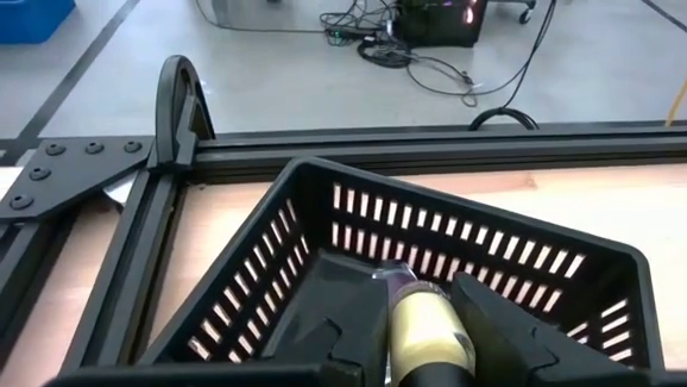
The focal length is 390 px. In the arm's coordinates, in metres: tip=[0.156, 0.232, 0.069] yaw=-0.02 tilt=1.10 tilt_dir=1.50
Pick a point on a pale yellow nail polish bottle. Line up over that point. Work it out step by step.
Pale yellow nail polish bottle: pixel (424, 334)
Spot straight below the gripper: (390, 376)
Offset right in the image ≈ -0.004 m
Offset up in the image ≈ -0.025 m (measured in the arm's xy plane; from this camera angle, the point appears above the landing spot)
Image right, in the arm's axes = (cos(yaw), sin(yaw)) = (cos(-0.02), sin(-0.02)) = (1.000, -0.020)
Image up, in the arm's axes = (-sin(yaw), cos(yaw)) = (0.020, 1.000)
Move = offset right · image right + offset up · image up = -0.004 · (1.000, -0.020) + (-0.025) · (0.020, 1.000) = (-0.005, -0.025) m
Goal = tip + move = (0.156, 0.232) + (-0.005, -0.025) = (0.151, 0.207) m
Length of the move = √((-0.005)² + (-0.025)²) = 0.025 m
Lined up to begin with (within 0.02 m)? 0.025 ≥ 0.02, so no
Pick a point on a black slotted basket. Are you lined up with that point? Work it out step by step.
Black slotted basket: pixel (499, 255)
Spot straight below the gripper: (390, 376)
Offset right in the image ≈ 0.047 m
Offset up in the image ≈ 0.047 m
Image right, in the arm's axes = (cos(yaw), sin(yaw)) = (cos(-0.02), sin(-0.02)) = (1.000, -0.020)
Image up, in the arm's axes = (-sin(yaw), cos(yaw)) = (0.020, 1.000)
Move = offset right · image right + offset up · image up = 0.047 · (1.000, -0.020) + 0.047 · (0.020, 1.000) = (0.048, 0.046) m
Goal = tip + move = (0.156, 0.232) + (0.048, 0.046) = (0.204, 0.278) m
Length of the move = √(0.048² + 0.046²) = 0.066 m
Lined up (within 0.02 m)? 0.066 ≥ 0.02, so no
